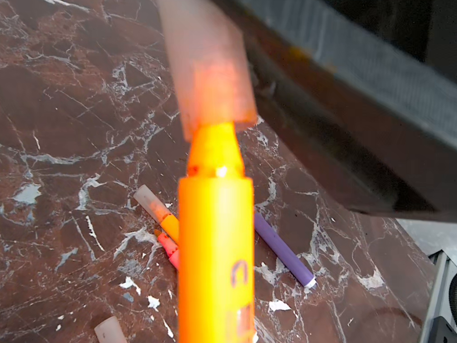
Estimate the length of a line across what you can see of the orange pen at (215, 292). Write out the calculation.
Real size: about 1.5 cm
Opposite edges: (178, 292), (254, 292)
Apparent size = 254 - 178 = 76 px
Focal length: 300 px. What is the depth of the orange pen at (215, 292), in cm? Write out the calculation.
Depth = focal length * real size / apparent size = 300 * 1.5 / 76 = 5.9 cm
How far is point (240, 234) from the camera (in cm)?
6.0
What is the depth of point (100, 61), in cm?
37.7
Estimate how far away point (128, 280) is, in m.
0.239
